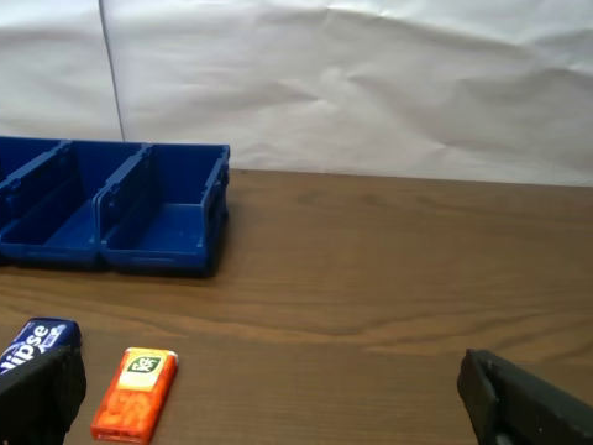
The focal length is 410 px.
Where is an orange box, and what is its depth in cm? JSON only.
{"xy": [131, 407], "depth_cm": 25.4}
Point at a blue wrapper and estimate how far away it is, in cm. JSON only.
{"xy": [48, 333], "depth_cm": 29.3}
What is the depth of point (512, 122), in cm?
54.8
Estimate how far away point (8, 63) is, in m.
0.563
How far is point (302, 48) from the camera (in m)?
0.521
